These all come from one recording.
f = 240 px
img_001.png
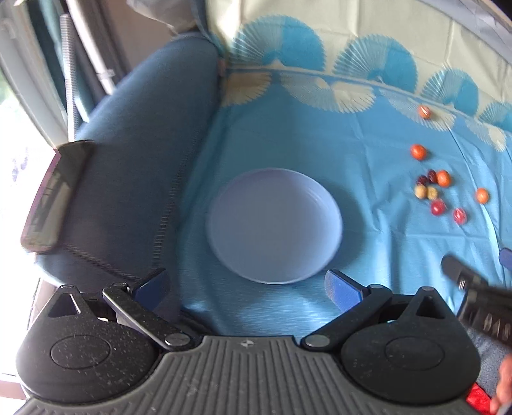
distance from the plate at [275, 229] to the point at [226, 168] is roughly 15.1 cm
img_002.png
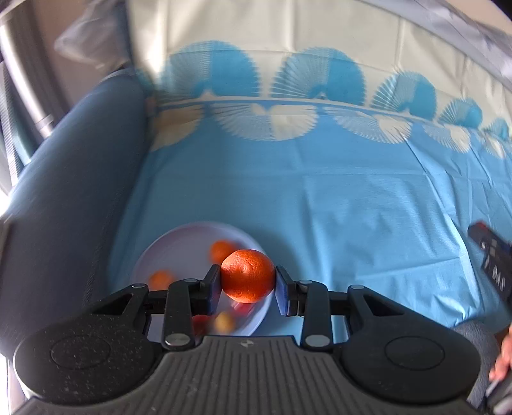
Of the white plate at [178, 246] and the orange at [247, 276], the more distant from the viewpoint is the white plate.
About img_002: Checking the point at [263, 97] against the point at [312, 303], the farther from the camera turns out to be the point at [263, 97].
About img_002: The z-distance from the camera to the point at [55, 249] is 22.9 cm.
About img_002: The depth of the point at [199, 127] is 54.3 cm.
